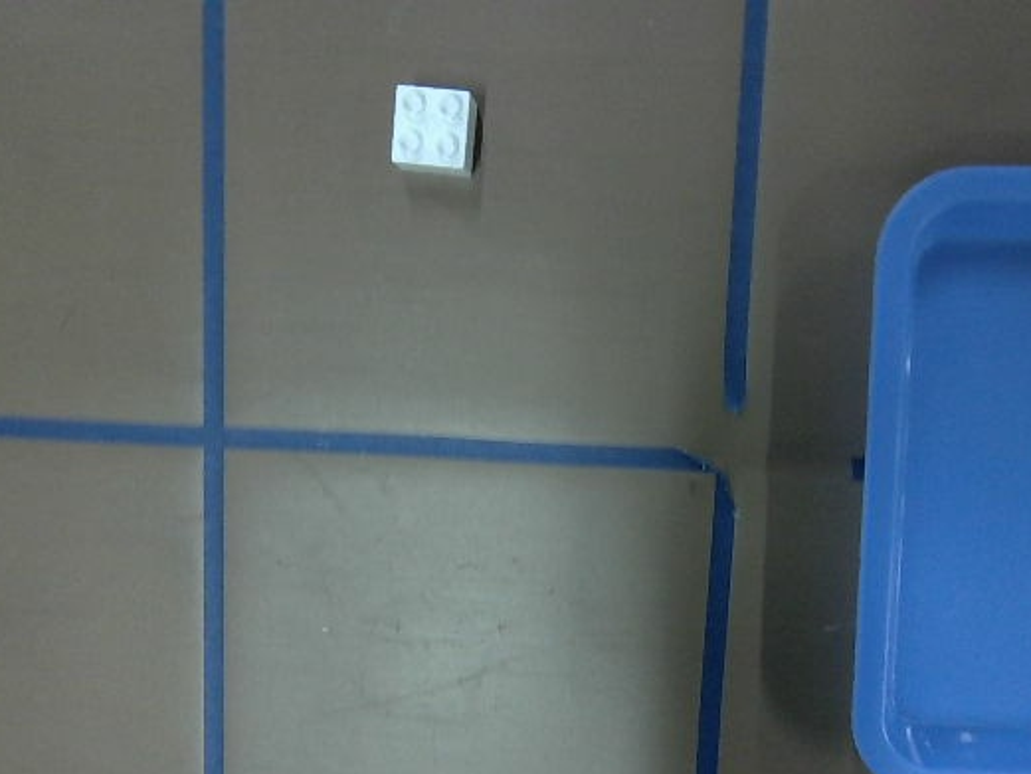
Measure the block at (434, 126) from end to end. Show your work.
Physical size: about 3.5 cm
Edges: (431, 171), (437, 88)
Size in the image = sqrt((437 - 431)^2 + (171 - 88)^2) = 83 px
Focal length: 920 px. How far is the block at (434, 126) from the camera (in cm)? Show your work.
Depth = focal length * physical size / size in the image = 920 * 3.5 / 83 = 38.8 cm
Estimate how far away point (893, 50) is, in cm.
39.3
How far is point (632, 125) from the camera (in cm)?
40.4
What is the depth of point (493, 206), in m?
0.411
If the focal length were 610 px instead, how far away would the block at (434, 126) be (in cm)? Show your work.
Depth = focal length * physical size / size in the image = 610 * 3.5 / 83 = 25.7 cm
